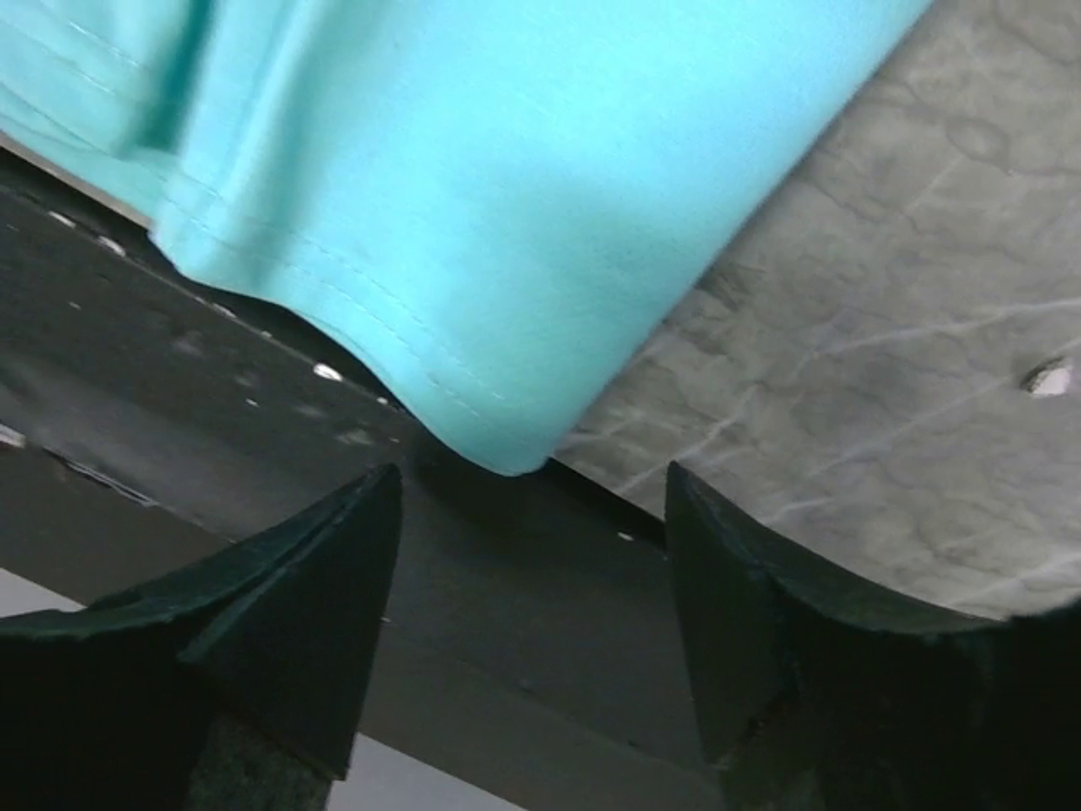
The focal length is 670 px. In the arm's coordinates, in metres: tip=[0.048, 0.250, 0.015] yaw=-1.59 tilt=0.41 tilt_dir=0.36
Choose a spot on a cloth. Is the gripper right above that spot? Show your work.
Cloth: pixel (482, 186)
Going straight down, the gripper lands at: (535, 470)
Offset right in the picture ≈ -0.006 m
Offset up in the picture ≈ 0.066 m
Picture right, in the arm's axes = (cos(yaw), sin(yaw)) = (cos(-1.59), sin(-1.59)) = (-0.019, -1.000)
Picture up, in the arm's axes = (-sin(yaw), cos(yaw)) = (1.000, -0.019)
Move = offset right × picture right + offset up × picture up = -0.006 × (-0.019, -1.000) + 0.066 × (1.000, -0.019) = (0.066, 0.005) m
Target = tip + move = (0.048, 0.250) + (0.066, 0.005) = (0.114, 0.255) m
Distance to move = √(0.066² + 0.005²) = 0.066 m
Lined up (within 0.02 m)? 0.066 ≥ 0.02, so no
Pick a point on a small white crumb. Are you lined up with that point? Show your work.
Small white crumb: pixel (1049, 381)
Going straight down, the gripper lands at: (535, 470)
Offset right in the picture ≈ 0.101 m
Offset up in the picture ≈ 0.030 m
Picture right, in the arm's axes = (cos(yaw), sin(yaw)) = (cos(-1.59), sin(-1.59)) = (-0.019, -1.000)
Picture up, in the arm's axes = (-sin(yaw), cos(yaw)) = (1.000, -0.019)
Move = offset right × picture right + offset up × picture up = 0.101 × (-0.019, -1.000) + 0.030 × (1.000, -0.019) = (0.028, -0.102) m
Target = tip + move = (0.048, 0.250) + (0.028, -0.102) = (0.076, 0.148) m
Distance to move = √(0.028² + (-0.102)²) = 0.106 m
Lined up (within 0.02 m)? 0.106 ≥ 0.02, so no
